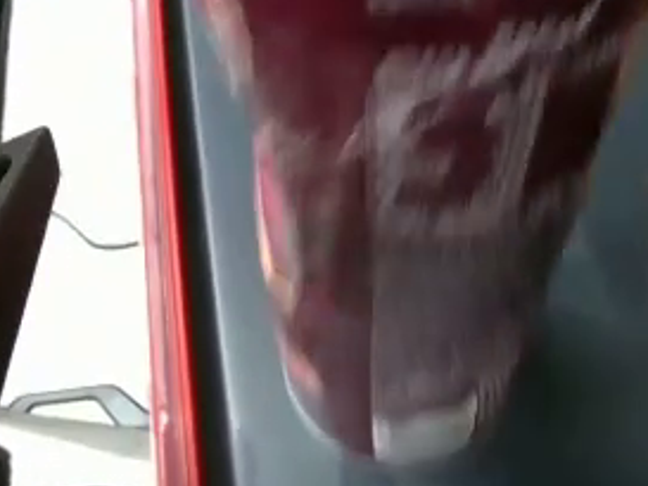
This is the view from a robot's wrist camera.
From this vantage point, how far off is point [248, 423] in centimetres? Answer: Approx. 22 centimetres.
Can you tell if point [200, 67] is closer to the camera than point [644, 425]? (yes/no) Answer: No.
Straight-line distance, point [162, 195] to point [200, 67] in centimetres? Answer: Approx. 5 centimetres.
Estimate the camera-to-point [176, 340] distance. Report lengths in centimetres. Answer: Approx. 23 centimetres.
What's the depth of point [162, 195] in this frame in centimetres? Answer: Approx. 25 centimetres.
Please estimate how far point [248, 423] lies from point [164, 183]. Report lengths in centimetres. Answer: Approx. 8 centimetres.
